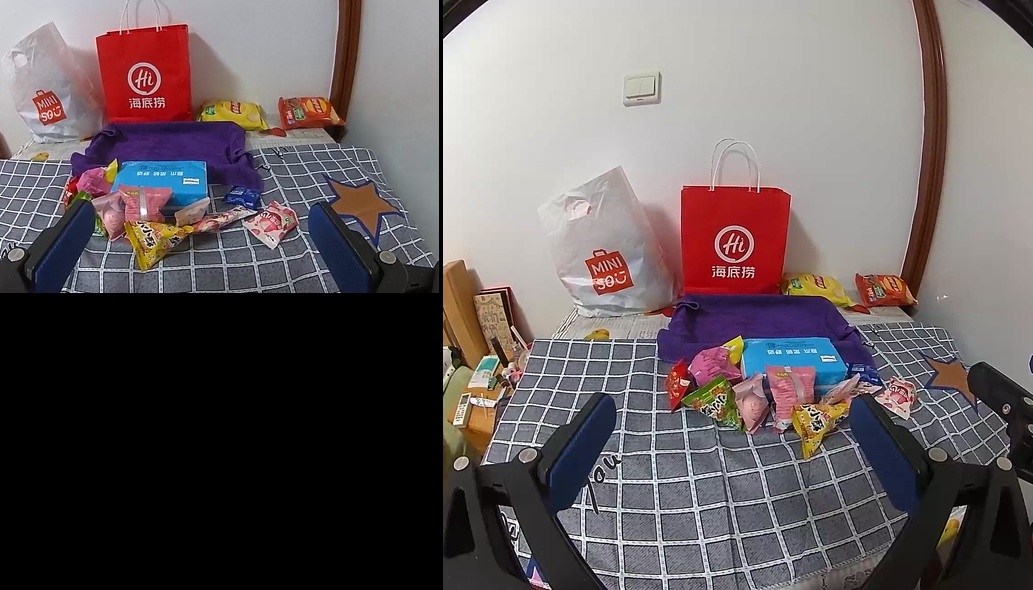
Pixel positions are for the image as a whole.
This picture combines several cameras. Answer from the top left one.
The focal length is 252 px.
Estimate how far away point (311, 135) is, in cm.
65.4
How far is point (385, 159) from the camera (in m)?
0.53
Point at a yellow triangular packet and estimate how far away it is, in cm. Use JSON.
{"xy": [153, 240], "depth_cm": 30.3}
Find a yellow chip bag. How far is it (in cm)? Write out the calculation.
Pixel: (232, 114)
Edge pixels: (200, 107), (264, 119)
Apparent span = √((264 - 200)² + (119 - 107)²) = 65 px
True span ≈ 18.3 cm
Depth = focal length · true span / apparent span = 252 · 18.3 / 65 = 70.9 cm
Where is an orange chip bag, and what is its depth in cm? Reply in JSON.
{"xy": [311, 111], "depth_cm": 69.1}
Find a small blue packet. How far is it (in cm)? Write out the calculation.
Pixel: (241, 197)
Edge pixels: (227, 193), (260, 202)
Apparent span = √((260 - 227)² + (202 - 193)²) = 34 px
True span ≈ 5.9 cm
Depth = focal length · true span / apparent span = 252 · 5.9 / 34 = 43.7 cm
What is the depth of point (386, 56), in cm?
50.3
